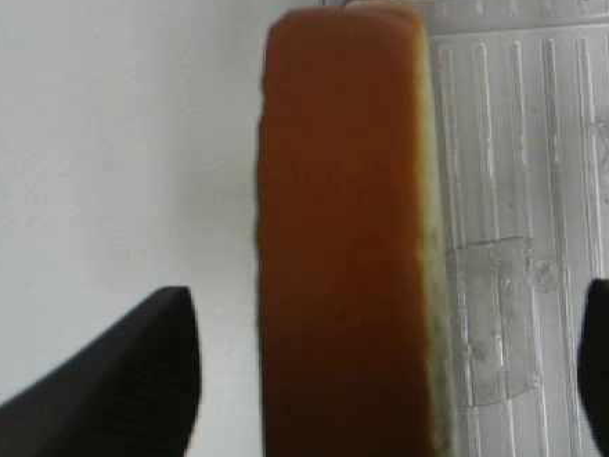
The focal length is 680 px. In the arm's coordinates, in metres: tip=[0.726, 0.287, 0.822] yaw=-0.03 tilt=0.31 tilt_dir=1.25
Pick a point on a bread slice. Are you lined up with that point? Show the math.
Bread slice: at (342, 267)
Where the gripper would land: (386, 332)
Error right in the picture: about -0.010 m
Error up in the picture: about 0.022 m
Picture right, in the arm's axes = (cos(yaw), sin(yaw)) = (cos(-0.03), sin(-0.03)) = (1.000, -0.030)
Picture up, in the arm's axes = (-sin(yaw), cos(yaw)) = (0.030, 1.000)
Move = error right * picture right + error up * picture up = -0.010 * (1.000, -0.030) + 0.022 * (0.030, 1.000) = (-0.009, 0.022) m
New position = tip + move = (0.726, 0.287) + (-0.009, 0.022) = (0.717, 0.309) m
Distance to move = sqrt((-0.009)^2 + 0.022^2) = 0.024 m
Lined up (within 0.02 m)? 0.024 >= 0.02, so no
